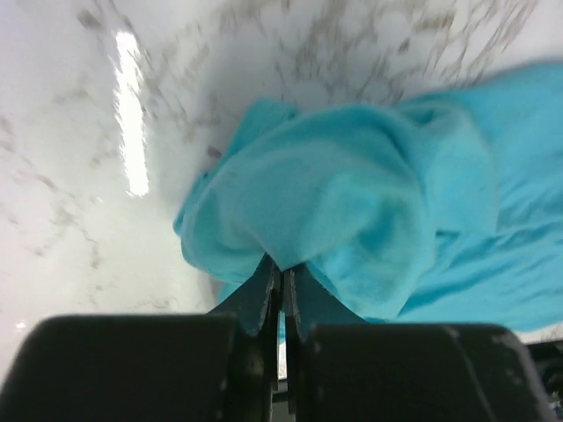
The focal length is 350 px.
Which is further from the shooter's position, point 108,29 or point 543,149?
point 543,149

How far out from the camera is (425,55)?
20.5 centimetres

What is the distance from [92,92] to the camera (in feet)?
0.573

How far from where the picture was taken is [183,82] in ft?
0.597

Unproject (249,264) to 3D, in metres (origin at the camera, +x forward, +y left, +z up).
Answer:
(0.161, 0.017, -0.024)

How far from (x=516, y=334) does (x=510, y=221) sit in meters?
0.182

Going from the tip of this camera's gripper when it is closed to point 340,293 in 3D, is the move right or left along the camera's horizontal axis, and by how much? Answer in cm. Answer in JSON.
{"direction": "right", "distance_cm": 2.8}

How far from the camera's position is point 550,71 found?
222 mm

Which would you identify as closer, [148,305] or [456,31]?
[456,31]

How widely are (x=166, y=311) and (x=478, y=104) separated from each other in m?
0.256

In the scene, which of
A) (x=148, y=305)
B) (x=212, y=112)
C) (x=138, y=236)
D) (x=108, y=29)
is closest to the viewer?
(x=108, y=29)

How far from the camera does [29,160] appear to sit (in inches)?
7.19

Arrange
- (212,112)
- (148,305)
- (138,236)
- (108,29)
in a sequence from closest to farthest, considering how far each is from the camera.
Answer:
(108,29), (212,112), (138,236), (148,305)

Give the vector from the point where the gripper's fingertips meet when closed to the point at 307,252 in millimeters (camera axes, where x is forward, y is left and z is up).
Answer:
(-11, -10, 2)

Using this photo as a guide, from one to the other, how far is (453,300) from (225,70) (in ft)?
0.885

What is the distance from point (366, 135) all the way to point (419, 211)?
46 mm

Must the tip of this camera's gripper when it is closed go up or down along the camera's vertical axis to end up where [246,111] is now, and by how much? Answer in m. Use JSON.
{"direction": "up", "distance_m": 0.076}

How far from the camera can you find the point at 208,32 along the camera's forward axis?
0.174 meters

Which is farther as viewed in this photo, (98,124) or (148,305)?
(148,305)

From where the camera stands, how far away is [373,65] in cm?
20.1

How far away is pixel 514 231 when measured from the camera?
28.0cm

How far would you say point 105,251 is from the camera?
0.713ft

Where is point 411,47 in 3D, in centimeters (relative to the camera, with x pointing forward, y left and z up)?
(20.1, -7.3, 9.7)

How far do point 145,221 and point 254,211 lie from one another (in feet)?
0.324

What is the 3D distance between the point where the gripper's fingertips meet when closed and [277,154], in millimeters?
50

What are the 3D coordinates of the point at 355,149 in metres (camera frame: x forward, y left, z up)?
(0.170, -0.034, 0.031)

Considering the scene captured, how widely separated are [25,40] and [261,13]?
0.112 meters
